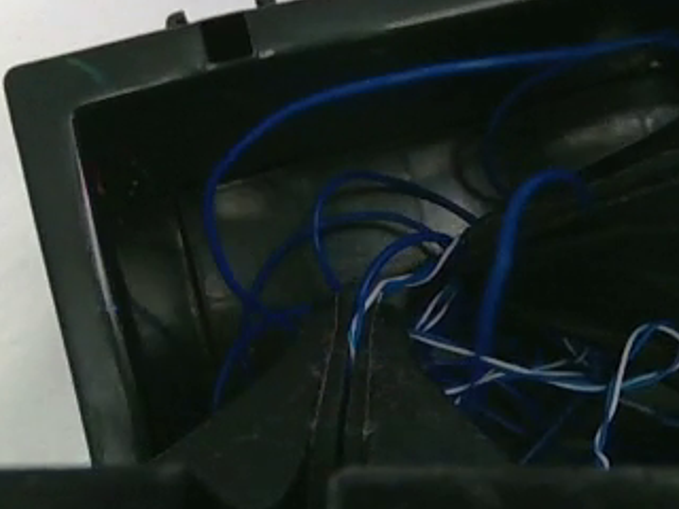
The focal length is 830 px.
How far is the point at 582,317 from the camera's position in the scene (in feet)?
0.479

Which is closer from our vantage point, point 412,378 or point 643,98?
point 412,378

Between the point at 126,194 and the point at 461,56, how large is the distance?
0.237 ft

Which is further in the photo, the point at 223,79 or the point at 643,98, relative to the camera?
the point at 643,98

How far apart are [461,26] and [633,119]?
7.4 centimetres

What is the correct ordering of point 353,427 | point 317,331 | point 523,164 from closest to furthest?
point 353,427 → point 317,331 → point 523,164

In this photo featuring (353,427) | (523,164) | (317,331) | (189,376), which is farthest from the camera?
(523,164)

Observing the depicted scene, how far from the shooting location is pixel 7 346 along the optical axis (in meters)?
0.202

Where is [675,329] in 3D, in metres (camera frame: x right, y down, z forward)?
(0.056, 0.013, 0.136)

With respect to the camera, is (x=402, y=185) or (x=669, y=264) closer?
(x=669, y=264)

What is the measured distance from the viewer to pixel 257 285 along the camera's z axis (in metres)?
0.186

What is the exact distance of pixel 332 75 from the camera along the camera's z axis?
0.477ft

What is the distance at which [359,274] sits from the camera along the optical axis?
19.2 cm

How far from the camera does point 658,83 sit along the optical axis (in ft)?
0.639

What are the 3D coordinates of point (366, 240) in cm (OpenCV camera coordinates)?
(0.6, -0.3, 19.2)

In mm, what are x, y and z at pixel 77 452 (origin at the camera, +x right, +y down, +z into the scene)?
(-61, 47, 201)

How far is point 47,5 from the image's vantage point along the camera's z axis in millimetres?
208

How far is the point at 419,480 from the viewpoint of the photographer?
0.110ft

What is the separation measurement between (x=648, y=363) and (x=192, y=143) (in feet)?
0.306

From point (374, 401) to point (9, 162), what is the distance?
14.4cm

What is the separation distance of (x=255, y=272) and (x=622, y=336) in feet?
0.270

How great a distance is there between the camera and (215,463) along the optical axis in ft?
0.257

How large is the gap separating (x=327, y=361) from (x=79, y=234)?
46 mm
